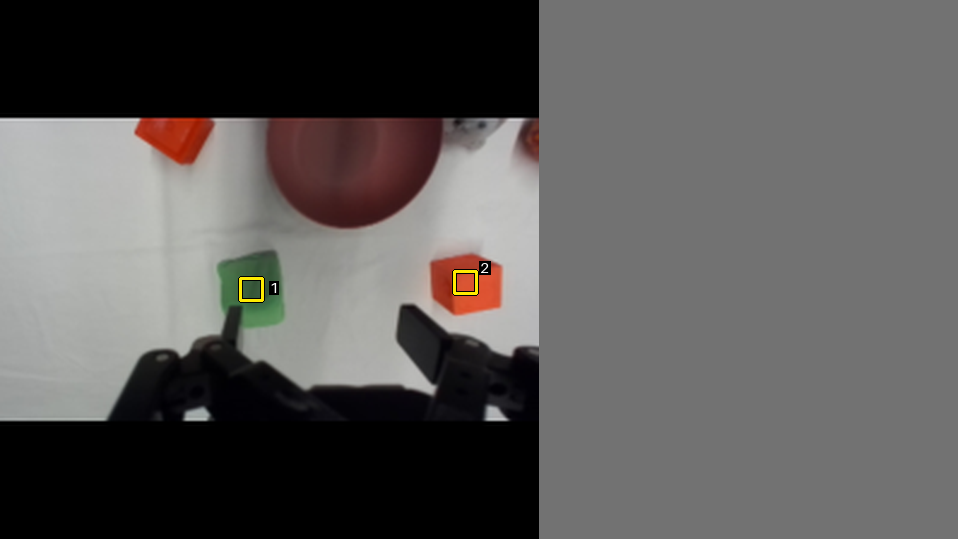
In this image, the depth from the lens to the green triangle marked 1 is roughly 36.6 centimetres.
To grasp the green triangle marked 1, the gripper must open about 7.3 centimetres.
